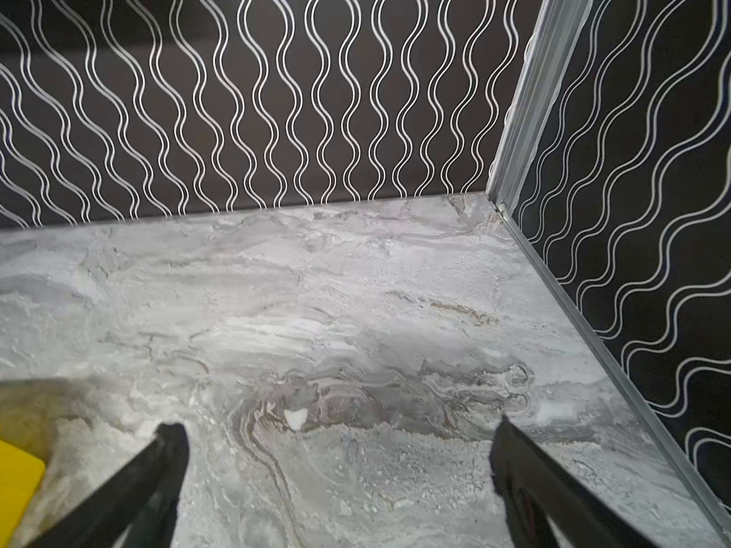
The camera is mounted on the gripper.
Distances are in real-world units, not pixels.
Q1. Give me the direct distance from the spot at pixel x=327, y=276 to the spot at pixel x=656, y=342.
A1. ~347mm

Q2. Need the camera-distance difference: the spot at pixel x=1, y=210 minus the spot at pixel x=329, y=474.
A2. ~228mm

Q3. Tell me the distance from the viewpoint to the spot at pixel x=656, y=342.
A3. ~322mm

Q4. Calculate the distance from the spot at pixel x=218, y=305 to the spot at pixel x=1, y=210.
A4. ~468mm

Q5. Is the spot at pixel x=127, y=209 farther from the camera than the spot at pixel x=327, y=276, or is it the other way around?
A5. the spot at pixel x=127, y=209

Q6. Report the point-to-point distance between the spot at pixel x=127, y=209 and the spot at pixel x=594, y=68.
A6. ~689mm

